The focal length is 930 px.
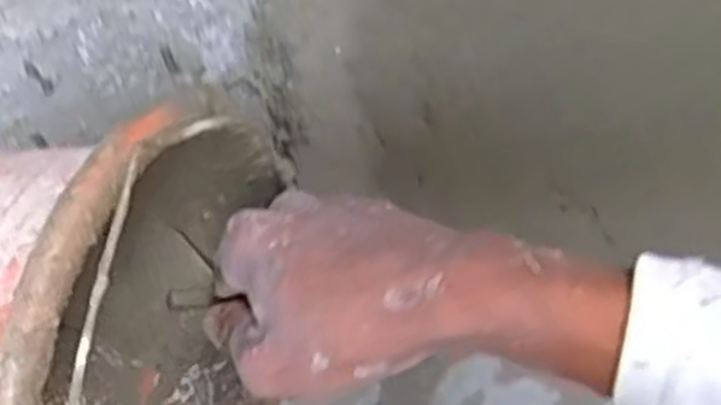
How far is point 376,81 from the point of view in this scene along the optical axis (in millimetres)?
595

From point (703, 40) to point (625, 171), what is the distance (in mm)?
124

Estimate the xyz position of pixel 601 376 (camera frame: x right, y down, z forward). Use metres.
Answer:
(0.086, 0.064, 0.348)

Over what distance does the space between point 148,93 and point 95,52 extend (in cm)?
4.6

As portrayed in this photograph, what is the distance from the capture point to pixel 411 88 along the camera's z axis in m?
0.608

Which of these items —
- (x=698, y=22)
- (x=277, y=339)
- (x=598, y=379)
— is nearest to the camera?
(x=598, y=379)

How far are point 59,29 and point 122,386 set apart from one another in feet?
0.718

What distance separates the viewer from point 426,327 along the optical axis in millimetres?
360

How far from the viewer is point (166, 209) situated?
1.669 feet

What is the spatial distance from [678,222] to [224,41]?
14.00 inches

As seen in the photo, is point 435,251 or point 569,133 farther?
point 569,133

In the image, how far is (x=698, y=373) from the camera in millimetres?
333

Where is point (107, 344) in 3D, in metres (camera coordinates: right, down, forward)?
(-0.147, 0.082, 0.524)

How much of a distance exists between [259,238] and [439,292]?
0.291 feet

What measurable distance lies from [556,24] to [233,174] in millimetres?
221

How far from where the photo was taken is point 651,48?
0.591m

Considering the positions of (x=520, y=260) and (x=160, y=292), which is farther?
(x=160, y=292)

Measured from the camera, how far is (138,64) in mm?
586

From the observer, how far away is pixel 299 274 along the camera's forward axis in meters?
0.384

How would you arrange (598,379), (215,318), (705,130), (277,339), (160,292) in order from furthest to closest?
1. (705,130)
2. (160,292)
3. (215,318)
4. (277,339)
5. (598,379)

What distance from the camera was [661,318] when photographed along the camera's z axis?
341mm

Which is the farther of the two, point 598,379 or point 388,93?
point 388,93

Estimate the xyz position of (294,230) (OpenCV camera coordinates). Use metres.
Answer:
(-0.029, 0.012, 0.403)
